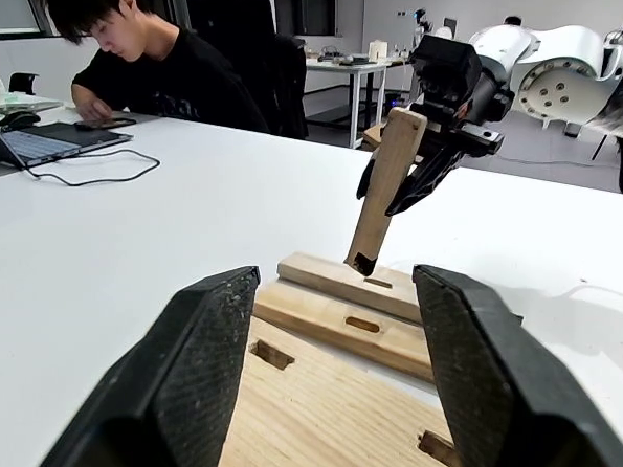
What's the distance to the surface at (317, 417) from the camera position?
A: 0.195 m
B: 0.126 m
Answer: A: 0.195 m
What's the distance to the surface at (88, 128) from the camera position?
A: 1.628 m
B: 0.460 m
C: 0.866 m
Answer: C: 0.866 m
What's the distance to the surface at (364, 460) from the camera position?
A: 0.174 m
B: 0.039 m
C: 0.083 m
D: 0.368 m
Answer: A: 0.174 m
